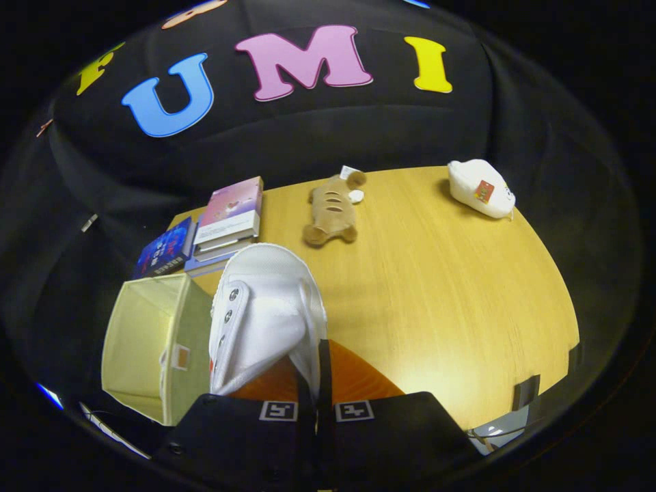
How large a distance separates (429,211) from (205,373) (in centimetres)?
58.8

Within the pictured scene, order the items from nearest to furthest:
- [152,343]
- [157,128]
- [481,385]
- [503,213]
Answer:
1. [481,385]
2. [152,343]
3. [503,213]
4. [157,128]

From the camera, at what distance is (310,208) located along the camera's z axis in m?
0.597

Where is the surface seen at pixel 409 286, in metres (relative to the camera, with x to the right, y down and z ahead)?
(0.149, 0.083, 0.382)

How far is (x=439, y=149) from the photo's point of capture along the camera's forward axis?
692mm

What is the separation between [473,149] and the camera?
69.2cm

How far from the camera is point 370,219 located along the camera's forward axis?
519 mm

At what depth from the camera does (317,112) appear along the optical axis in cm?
55.9

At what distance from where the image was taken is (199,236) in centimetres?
45.2

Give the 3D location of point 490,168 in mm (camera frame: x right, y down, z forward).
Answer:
(398, -220, 408)

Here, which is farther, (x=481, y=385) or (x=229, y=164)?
(x=229, y=164)

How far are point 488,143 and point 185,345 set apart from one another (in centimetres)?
117.5

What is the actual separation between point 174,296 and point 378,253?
0.408 m

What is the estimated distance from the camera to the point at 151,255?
21.13 inches

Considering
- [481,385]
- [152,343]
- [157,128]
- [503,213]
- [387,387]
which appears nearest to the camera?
[387,387]

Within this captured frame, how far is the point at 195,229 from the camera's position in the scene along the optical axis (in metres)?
0.558

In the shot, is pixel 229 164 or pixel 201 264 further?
pixel 229 164

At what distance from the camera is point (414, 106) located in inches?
21.98

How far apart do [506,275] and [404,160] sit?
568mm

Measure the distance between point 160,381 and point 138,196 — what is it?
826mm

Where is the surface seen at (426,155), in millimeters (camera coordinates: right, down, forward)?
(362, -384, 709)

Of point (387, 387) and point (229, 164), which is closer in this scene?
point (387, 387)

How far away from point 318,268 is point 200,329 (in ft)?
0.865
